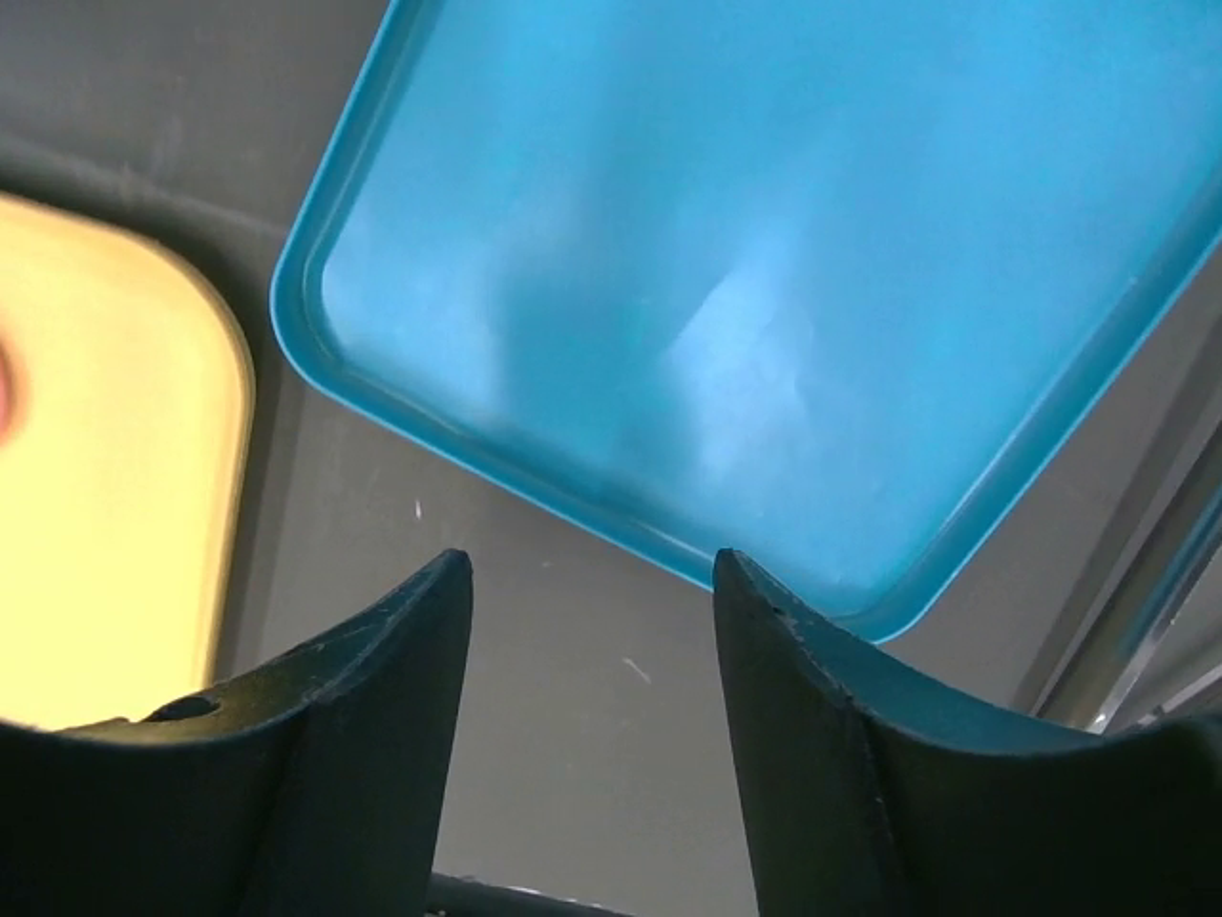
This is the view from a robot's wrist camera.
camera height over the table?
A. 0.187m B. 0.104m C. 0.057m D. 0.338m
A. 0.187m
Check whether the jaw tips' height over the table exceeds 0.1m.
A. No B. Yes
A. No
